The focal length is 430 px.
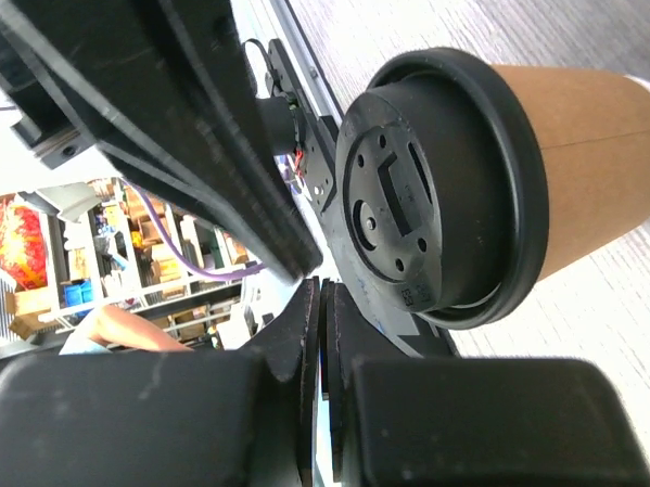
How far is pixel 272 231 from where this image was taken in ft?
0.450

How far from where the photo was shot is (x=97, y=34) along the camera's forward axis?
0.298 feet

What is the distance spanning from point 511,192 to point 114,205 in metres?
3.460

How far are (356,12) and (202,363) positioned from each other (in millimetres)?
339

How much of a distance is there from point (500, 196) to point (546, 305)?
0.140 meters

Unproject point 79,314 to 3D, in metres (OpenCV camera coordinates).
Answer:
(-1.669, 0.480, 2.910)

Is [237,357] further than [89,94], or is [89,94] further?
[89,94]

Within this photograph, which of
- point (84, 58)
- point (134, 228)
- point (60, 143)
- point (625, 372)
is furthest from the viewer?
point (134, 228)

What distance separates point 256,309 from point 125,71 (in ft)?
2.833

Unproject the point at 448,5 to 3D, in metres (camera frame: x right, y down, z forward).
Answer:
(0.068, -0.131, 0.228)

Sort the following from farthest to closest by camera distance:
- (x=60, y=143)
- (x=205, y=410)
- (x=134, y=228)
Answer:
(x=134, y=228) > (x=60, y=143) > (x=205, y=410)

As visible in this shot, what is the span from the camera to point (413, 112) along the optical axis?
111mm

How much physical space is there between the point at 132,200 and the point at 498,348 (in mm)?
3299

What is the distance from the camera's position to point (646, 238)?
0.532 ft

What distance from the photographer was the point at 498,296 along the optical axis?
115 mm

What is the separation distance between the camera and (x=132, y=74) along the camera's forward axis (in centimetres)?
10.0

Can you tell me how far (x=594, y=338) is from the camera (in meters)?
0.195

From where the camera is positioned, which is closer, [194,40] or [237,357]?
[237,357]

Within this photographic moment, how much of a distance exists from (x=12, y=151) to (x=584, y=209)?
0.396m

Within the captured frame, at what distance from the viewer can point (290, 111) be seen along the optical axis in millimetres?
442

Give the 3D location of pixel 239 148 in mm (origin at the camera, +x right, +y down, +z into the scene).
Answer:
(-25, -28, 122)

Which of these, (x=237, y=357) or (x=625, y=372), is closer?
(x=237, y=357)

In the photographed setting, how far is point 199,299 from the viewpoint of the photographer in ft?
11.219
